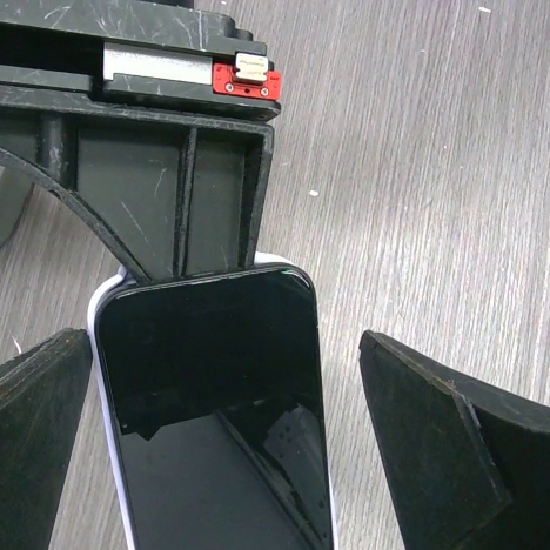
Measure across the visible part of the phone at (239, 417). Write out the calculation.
Physical size ≈ 7.0 cm
Edge pixels: (107, 429), (322, 410)
Apparent size = √((322 − 107)² + (429 − 410)²) = 216 px
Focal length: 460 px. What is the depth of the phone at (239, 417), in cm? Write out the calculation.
Depth = focal length × physical size / apparent size = 460 × 7.0 / 216 = 14.9 cm
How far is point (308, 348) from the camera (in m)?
0.15
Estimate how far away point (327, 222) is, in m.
0.32
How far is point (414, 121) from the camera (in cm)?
32.6
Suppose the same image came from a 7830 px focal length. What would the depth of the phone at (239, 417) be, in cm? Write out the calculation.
Depth = focal length × physical size / apparent size = 7830 × 7.0 / 216 = 253.8 cm
